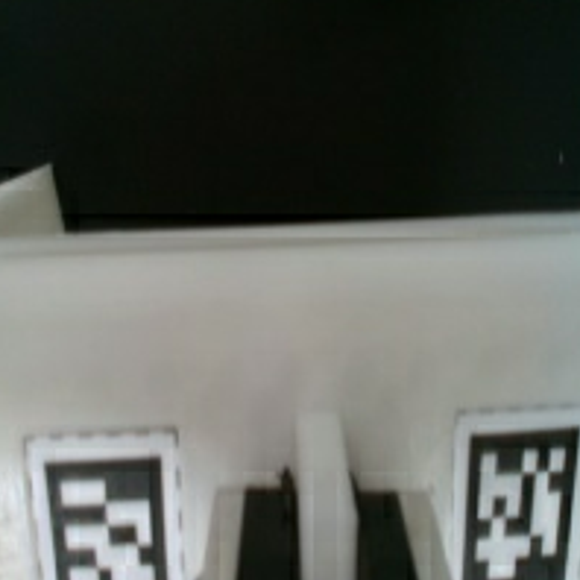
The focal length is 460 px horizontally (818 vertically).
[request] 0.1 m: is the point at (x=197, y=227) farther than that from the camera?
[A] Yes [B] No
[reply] A
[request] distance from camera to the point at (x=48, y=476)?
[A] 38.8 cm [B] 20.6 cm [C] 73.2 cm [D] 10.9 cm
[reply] D
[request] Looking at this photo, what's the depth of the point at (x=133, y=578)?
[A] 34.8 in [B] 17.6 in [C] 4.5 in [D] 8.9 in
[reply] C
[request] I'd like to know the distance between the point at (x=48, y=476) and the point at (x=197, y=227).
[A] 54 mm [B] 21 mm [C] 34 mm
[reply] A
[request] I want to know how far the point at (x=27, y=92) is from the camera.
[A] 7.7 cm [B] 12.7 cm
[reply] B
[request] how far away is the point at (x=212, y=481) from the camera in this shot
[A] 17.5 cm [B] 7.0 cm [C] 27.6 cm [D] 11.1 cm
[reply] D
